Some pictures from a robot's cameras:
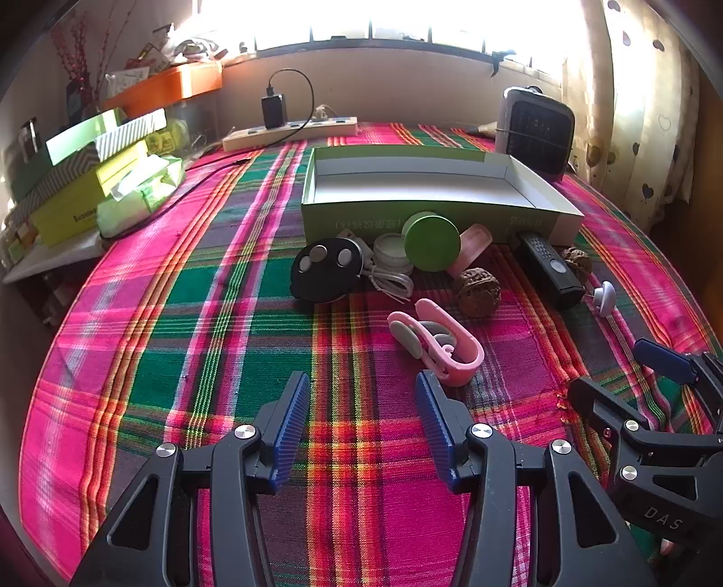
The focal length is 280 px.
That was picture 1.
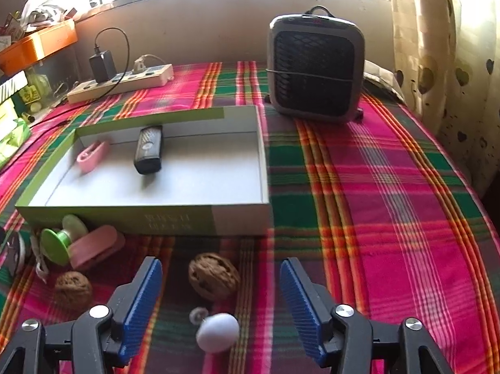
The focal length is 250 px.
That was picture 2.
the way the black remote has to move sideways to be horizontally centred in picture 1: left.
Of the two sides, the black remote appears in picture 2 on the left.
